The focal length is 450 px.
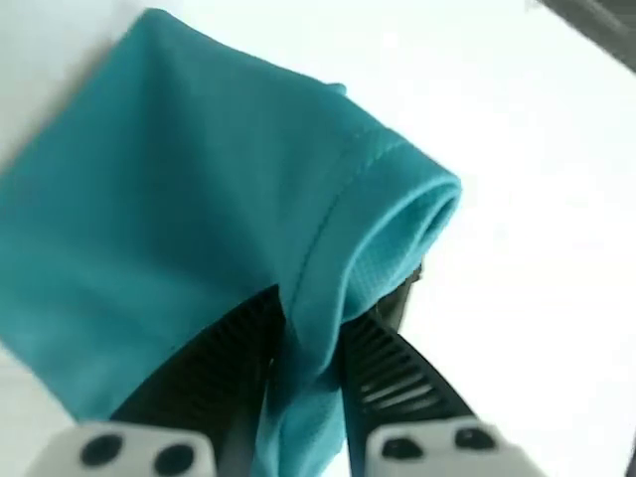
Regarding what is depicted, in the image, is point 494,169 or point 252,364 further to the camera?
point 494,169

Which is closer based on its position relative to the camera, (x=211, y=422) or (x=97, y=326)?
(x=211, y=422)

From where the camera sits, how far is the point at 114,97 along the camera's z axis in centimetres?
18.6

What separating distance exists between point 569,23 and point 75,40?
310 mm

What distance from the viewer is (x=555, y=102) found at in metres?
0.310

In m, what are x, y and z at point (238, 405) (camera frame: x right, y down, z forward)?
(-0.018, 0.033, 0.088)

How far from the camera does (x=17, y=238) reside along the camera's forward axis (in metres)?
0.171

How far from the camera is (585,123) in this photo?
0.321 metres

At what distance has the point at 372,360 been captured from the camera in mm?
101

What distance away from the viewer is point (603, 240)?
33.0cm

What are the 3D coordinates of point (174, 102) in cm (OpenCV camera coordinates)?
(-6.1, -5.4, 17.9)

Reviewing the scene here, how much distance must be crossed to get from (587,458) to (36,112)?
1.332ft

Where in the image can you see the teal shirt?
(188,199)

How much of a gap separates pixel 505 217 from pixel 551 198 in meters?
0.042

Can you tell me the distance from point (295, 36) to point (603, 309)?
287 millimetres

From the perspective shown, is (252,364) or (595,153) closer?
(252,364)

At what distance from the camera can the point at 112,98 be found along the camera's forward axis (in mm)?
186

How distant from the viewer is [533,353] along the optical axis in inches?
12.04
